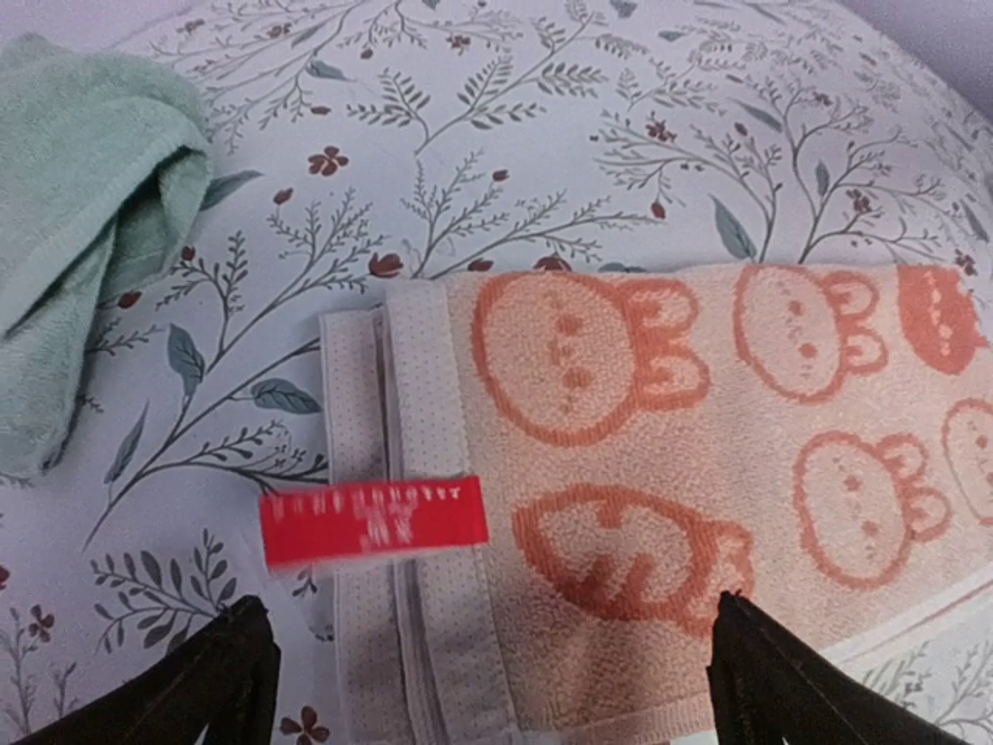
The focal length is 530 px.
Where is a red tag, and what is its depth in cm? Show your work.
Position in the image: (391, 519)
Opposite edges: (370, 483), (377, 556)
Span in pixels = √((377 - 370)² + (556 - 483)²) = 73 px
True span ≈ 1.4 cm
Distance from the camera = focal length · true span / span in pixels = 530 · 1.4 / 73 = 10.2 cm
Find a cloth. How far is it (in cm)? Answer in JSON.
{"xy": [104, 177], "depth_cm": 13.8}
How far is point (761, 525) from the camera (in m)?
0.12
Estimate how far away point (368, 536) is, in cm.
9.7
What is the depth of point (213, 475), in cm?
13.6
